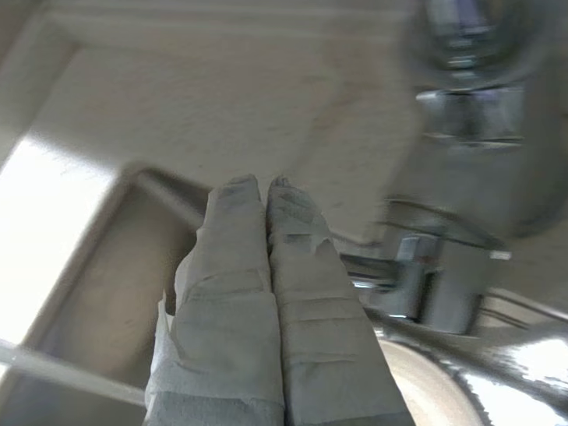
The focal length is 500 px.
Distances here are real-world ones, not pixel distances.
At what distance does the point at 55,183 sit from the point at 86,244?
0.065 meters

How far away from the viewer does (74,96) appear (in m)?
0.405

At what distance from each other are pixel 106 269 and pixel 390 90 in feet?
0.774

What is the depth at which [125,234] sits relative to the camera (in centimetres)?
36.7

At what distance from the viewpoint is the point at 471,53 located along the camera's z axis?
146mm

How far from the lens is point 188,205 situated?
37.2 centimetres

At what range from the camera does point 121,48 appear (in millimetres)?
397

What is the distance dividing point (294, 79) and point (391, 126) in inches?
2.82

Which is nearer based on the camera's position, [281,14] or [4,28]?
[281,14]

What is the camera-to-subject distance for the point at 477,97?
0.153 metres

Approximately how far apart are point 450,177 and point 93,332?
306 mm

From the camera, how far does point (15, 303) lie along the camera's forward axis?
1.163ft

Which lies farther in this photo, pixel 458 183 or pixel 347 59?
pixel 347 59

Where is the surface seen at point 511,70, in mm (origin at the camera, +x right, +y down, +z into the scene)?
(60, -38, 144)

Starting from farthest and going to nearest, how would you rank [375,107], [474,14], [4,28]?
[4,28] > [375,107] > [474,14]

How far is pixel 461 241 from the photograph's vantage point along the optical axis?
17.7cm

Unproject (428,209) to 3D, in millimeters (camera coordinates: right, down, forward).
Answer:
(48, -1, 181)

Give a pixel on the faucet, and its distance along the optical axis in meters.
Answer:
(470, 123), 0.165 meters
